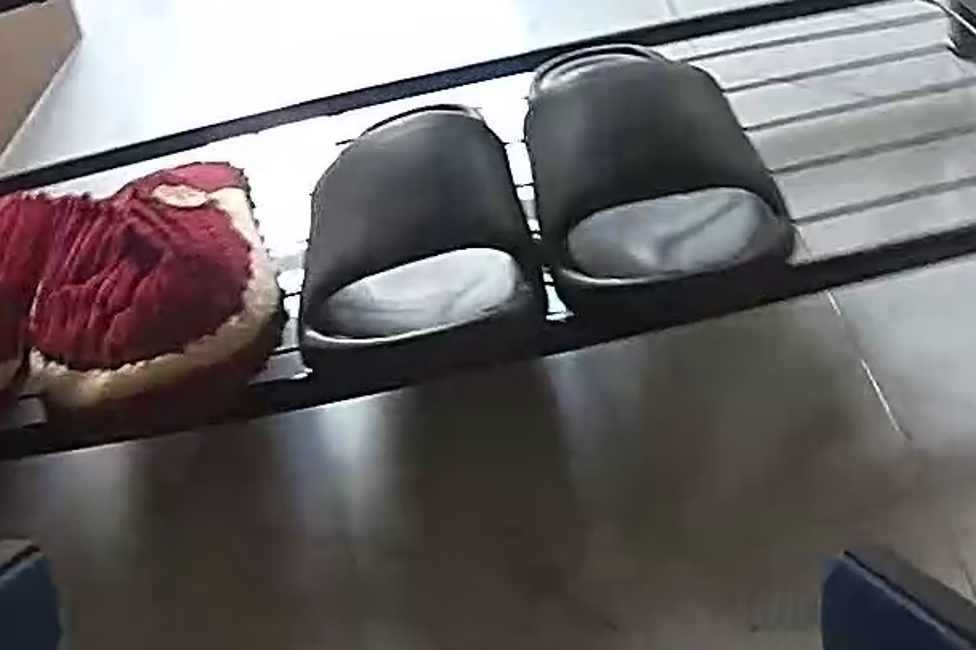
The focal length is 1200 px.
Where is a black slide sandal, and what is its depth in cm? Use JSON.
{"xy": [423, 271], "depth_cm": 52.1}
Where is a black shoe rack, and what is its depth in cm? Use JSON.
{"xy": [922, 119], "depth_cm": 69.8}
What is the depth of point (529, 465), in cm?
52.5
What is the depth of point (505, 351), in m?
0.495
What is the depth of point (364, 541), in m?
0.506
